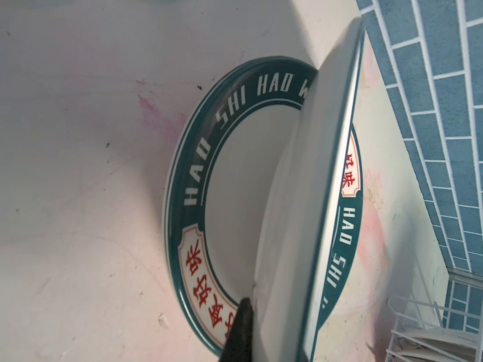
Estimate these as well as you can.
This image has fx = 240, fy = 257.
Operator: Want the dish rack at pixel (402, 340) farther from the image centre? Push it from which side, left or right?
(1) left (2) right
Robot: 1
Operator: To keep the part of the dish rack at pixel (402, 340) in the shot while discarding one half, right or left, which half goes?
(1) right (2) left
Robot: 2
